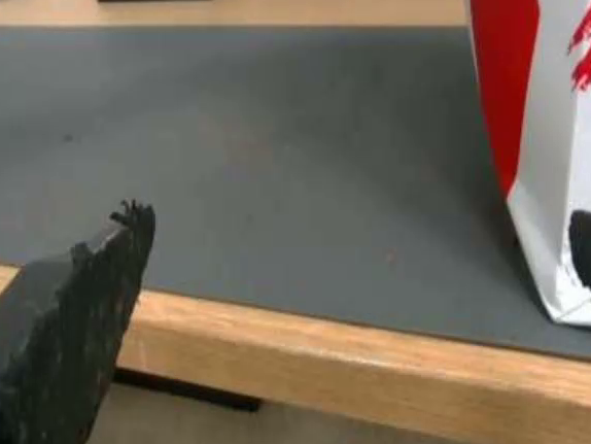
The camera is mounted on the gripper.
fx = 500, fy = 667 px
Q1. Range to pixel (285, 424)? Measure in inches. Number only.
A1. 48.0

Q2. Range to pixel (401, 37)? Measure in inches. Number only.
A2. 20.8

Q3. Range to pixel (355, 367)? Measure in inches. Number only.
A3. 8.5

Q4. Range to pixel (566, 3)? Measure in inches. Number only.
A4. 7.4

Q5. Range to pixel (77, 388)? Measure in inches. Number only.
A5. 3.8

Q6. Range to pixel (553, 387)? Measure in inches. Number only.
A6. 7.6

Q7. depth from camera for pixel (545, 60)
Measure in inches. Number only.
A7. 8.0

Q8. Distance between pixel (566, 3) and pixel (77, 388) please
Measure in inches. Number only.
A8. 7.6

